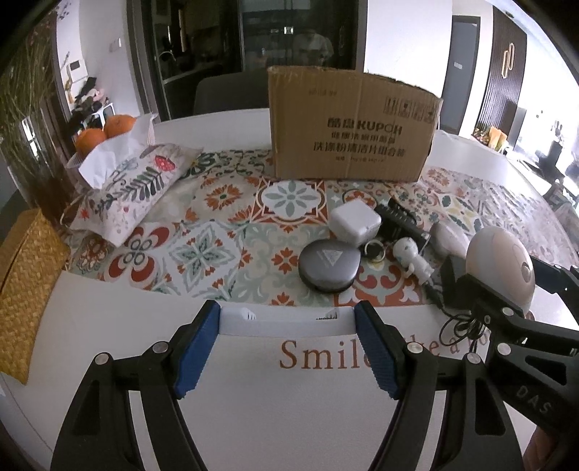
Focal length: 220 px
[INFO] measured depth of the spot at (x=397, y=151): 10.5 in
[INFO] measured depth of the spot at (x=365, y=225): 8.4 in
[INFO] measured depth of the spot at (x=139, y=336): 6.6 in
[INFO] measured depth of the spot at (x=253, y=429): 4.9 in
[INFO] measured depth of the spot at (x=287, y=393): 5.7 in
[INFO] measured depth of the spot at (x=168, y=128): 20.9 in
